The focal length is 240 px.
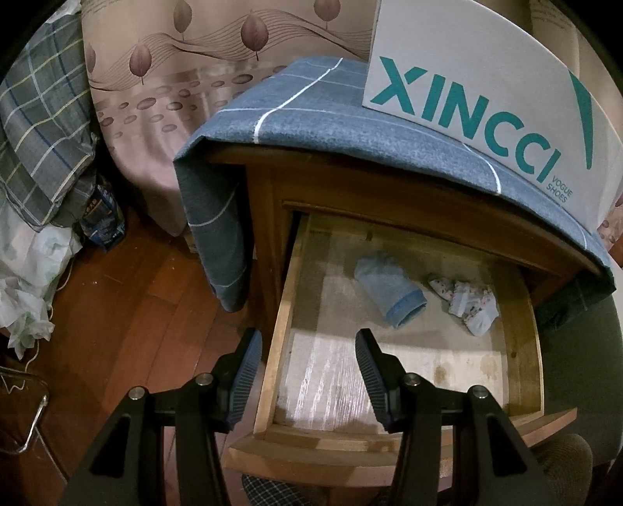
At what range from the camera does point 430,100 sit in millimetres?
115

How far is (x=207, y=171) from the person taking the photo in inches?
5.52

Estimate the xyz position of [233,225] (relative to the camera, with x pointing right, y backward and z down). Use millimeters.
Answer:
(-69, -211, -39)

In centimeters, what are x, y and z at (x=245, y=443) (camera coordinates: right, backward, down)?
(-4.2, -12.6, 11.9)

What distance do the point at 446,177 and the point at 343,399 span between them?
0.773 feet

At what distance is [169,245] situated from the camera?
0.63 metres

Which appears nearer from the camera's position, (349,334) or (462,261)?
(349,334)

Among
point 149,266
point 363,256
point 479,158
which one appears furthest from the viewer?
point 149,266

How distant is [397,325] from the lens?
25.8cm

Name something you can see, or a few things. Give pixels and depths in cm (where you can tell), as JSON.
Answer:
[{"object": "leaf-patterned curtain", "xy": [175, 78]}, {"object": "small floral white garment", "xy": [469, 302], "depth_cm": 28.0}, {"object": "blue checked cloth", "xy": [312, 117], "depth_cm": 9.8}, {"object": "white shoe box", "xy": [487, 97]}, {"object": "rolled light-blue garment", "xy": [391, 293], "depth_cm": 27.2}]

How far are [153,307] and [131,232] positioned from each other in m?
0.33

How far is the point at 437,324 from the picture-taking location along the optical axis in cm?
29.0

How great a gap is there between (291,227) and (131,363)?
52.7 centimetres

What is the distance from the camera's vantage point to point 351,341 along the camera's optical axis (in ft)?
0.89

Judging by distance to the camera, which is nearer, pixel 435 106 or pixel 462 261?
pixel 435 106

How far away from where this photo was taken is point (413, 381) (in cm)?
7.0

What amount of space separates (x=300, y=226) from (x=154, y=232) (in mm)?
631

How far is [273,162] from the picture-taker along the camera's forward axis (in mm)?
129
